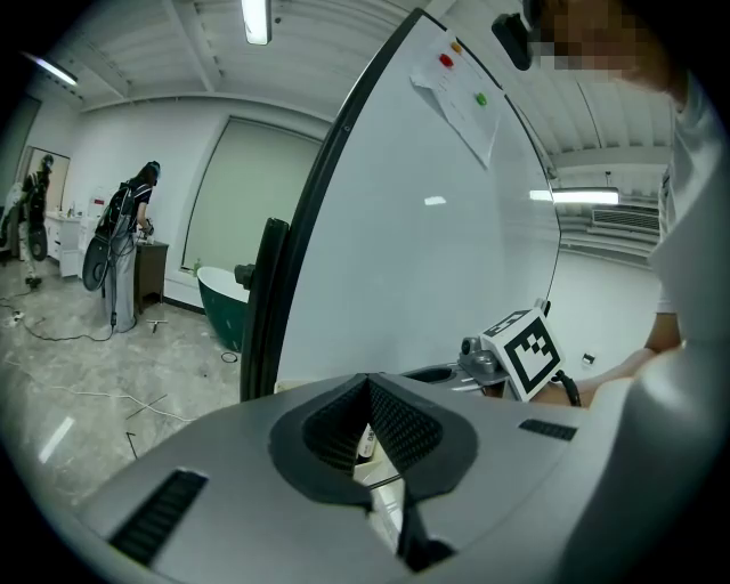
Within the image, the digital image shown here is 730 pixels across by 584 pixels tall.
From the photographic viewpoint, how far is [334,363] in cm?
20.6

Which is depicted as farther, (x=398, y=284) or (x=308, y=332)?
(x=398, y=284)

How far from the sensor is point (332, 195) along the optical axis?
153 mm

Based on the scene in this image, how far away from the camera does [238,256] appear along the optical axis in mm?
1859

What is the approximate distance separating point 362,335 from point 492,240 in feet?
1.011

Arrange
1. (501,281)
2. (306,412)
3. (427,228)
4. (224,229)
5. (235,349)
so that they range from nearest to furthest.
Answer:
(306,412)
(427,228)
(501,281)
(235,349)
(224,229)

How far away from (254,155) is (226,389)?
2573 millimetres

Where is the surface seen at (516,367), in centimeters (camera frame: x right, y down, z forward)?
(13.8, 7.0, 12.0)

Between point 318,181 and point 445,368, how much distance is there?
0.253m

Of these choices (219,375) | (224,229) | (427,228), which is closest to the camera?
(427,228)

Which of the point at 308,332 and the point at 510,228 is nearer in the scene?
the point at 308,332

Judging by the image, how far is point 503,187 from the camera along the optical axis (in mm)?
271

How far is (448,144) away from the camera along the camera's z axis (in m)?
0.191

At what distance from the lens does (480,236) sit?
0.268 metres

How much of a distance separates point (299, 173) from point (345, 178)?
94.08 inches

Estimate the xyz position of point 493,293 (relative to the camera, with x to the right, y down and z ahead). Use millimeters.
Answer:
(289, 4, 336)

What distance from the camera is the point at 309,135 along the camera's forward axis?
1.702 m

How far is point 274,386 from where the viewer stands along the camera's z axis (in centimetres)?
17.2

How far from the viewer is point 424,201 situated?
20.0cm

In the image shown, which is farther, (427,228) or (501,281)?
(501,281)

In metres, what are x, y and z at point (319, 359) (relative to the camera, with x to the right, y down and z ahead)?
(-0.054, 0.082, 0.196)

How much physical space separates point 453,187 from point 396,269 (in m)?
0.156

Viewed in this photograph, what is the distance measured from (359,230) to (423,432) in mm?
173
